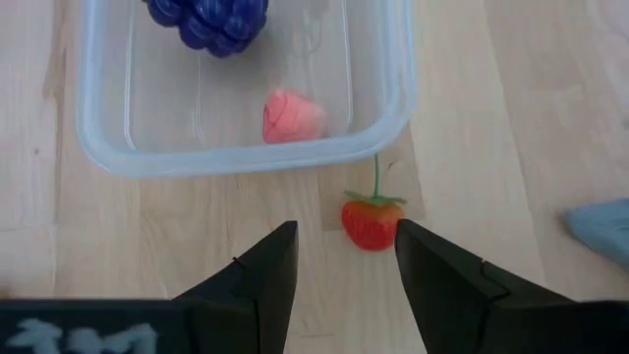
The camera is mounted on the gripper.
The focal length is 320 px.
(1) Which side would I find the small pink fruit on relative to my fingers, left or right?
Solution: Left
(2) gripper pushed 8 centimeters where it points... still short of the small pink fruit?
Solution: Nope
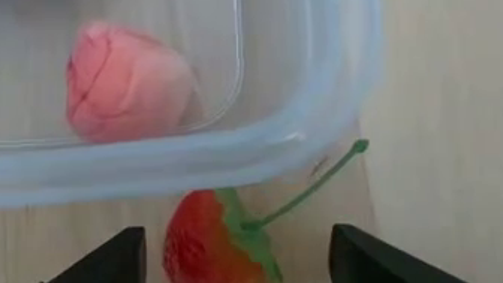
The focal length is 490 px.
(3) Which side would I find the green stem at (315, 184) on relative to my fingers, left or right?
Solution: Right
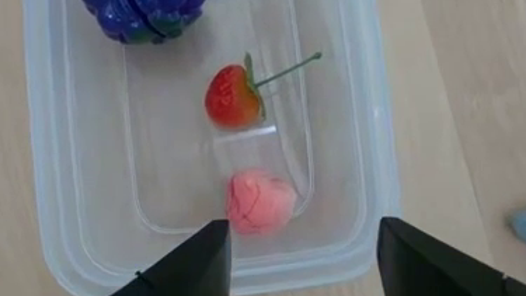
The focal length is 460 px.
(4) Which side would I find the red strawberry at (234, 94) on relative to my fingers, left or right?
Solution: Left
